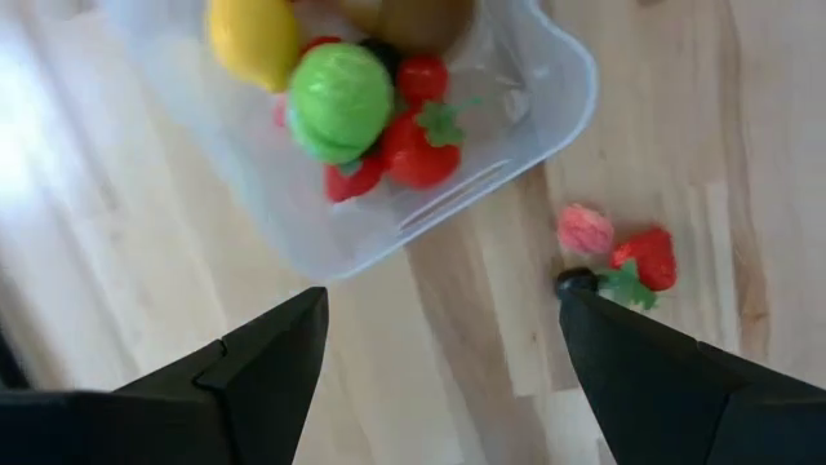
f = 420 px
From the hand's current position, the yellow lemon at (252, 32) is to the left.
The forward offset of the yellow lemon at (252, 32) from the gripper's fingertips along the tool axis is 11.2 cm.
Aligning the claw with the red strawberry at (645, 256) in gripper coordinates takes 10.3 cm to the right and 2.4 cm down.
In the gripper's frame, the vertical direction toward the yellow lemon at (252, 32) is up.
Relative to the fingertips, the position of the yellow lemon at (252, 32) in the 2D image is higher.
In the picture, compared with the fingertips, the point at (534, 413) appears lower.
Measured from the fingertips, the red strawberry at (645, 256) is 14.1 cm away.
